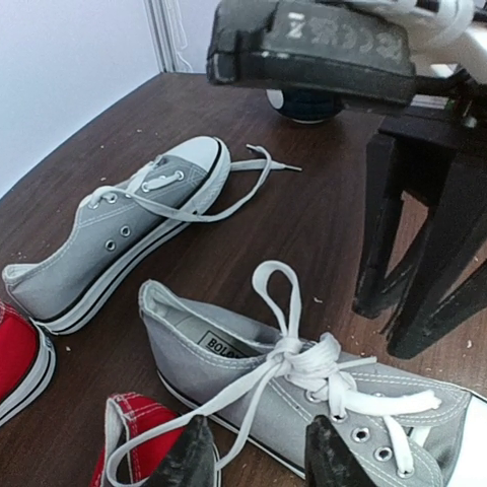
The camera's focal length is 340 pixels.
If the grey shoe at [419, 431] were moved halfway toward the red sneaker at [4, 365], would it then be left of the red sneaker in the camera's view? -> No
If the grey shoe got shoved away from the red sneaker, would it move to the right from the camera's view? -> Yes
